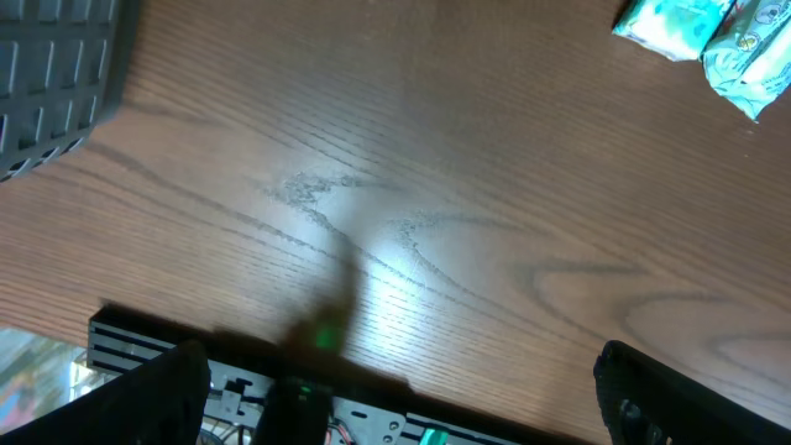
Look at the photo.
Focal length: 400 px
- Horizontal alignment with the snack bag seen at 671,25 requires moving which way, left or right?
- Right.
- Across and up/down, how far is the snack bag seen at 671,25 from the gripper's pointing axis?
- Right by 6.6 inches, up by 2.9 inches.
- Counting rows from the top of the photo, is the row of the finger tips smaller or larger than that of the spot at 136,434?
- Smaller.
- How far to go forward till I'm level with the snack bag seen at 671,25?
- 7.9 inches.
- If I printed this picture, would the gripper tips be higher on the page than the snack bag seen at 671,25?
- No.
